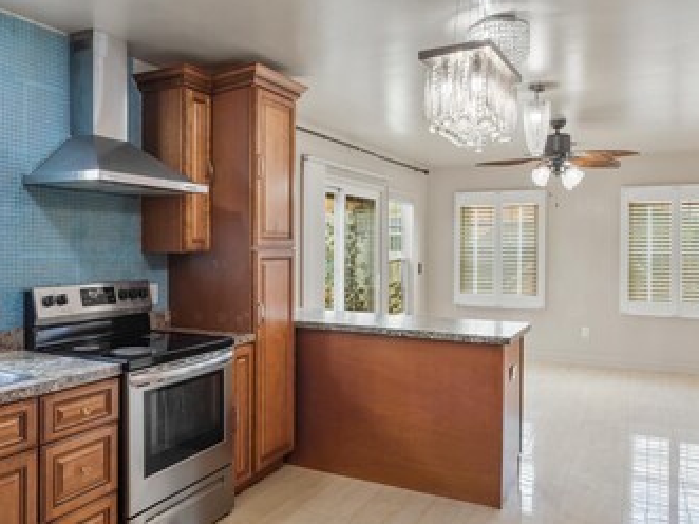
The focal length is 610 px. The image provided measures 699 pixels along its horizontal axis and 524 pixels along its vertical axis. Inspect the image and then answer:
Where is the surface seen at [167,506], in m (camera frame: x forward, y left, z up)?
(2.67, 0.80, -1.06)

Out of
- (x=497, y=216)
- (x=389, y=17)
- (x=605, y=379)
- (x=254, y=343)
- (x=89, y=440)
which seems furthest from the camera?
(x=497, y=216)

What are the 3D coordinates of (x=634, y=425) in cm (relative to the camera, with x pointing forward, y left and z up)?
(478, -214, -123)

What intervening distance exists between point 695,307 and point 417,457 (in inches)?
182

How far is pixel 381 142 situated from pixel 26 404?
4.47 metres

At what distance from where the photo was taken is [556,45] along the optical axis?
3.12 metres

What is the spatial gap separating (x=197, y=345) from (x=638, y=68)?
113 inches

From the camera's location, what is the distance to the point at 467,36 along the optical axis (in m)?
2.93

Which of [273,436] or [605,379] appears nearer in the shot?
[273,436]

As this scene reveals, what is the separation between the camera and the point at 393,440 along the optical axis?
138 inches

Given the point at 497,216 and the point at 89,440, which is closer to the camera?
the point at 89,440

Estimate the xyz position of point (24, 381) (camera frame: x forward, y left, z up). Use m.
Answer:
(2.11, 1.16, -0.42)

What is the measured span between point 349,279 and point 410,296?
5.52 ft

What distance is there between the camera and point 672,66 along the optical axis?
348cm

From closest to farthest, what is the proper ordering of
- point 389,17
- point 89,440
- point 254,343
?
point 89,440 < point 389,17 < point 254,343

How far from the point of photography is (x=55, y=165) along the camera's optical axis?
2.67 metres

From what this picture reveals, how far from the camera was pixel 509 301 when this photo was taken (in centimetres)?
750

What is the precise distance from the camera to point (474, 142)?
248 centimetres

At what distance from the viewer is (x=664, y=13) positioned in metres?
2.70

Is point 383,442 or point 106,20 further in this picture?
point 383,442

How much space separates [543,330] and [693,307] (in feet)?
5.07

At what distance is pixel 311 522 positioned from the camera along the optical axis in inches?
120

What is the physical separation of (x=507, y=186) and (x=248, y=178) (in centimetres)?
488
